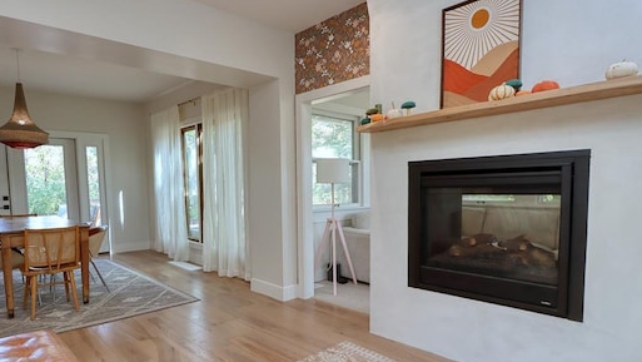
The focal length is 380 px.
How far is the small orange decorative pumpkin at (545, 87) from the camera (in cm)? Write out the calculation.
Edge pixels: (531, 88), (559, 84)
Real size: about 14.5 cm
Size in the image = sqrt((559 - 531)^2 + (88 - 84)^2) = 28 px
Depth = focal length * real size / size in the image = 380 * 14.5 / 28 = 196.8 cm
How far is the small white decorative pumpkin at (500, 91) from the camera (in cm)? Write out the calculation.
Edge pixels: (488, 97), (516, 89)
Real size: about 15.9 cm
Size in the image = sqrt((516 - 488)^2 + (97 - 89)^2) = 29 px
Depth = focal length * real size / size in the image = 380 * 15.9 / 29 = 208.3 cm
